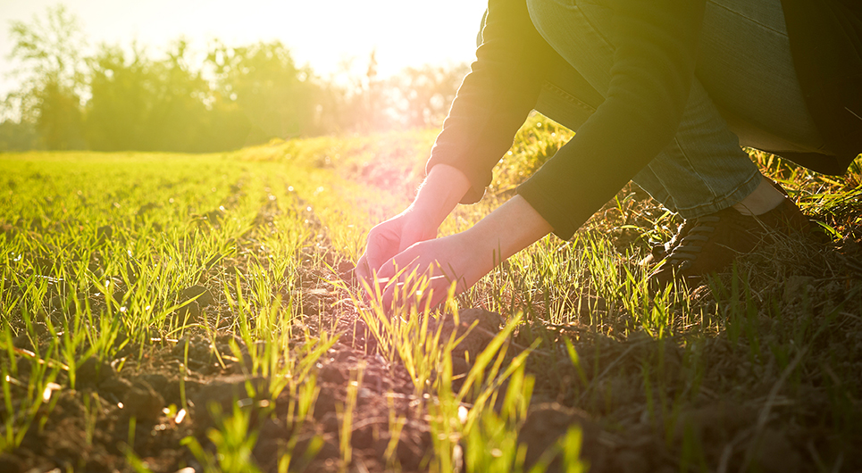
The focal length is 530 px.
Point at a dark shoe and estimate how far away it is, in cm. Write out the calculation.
Position in the image: (720, 243)
Endpoints: (648, 277), (800, 211)
Size in the image = sqrt((800 - 648)**2 + (277 - 211)**2) = 166 px
Physical size ~ 23.0 cm
Distance from the camera = focal length * physical size / size in the image = 530 * 23.0 / 166 = 73.4 cm
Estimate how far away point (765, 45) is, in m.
0.67
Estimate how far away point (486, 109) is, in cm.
78.0
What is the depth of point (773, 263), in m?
0.71
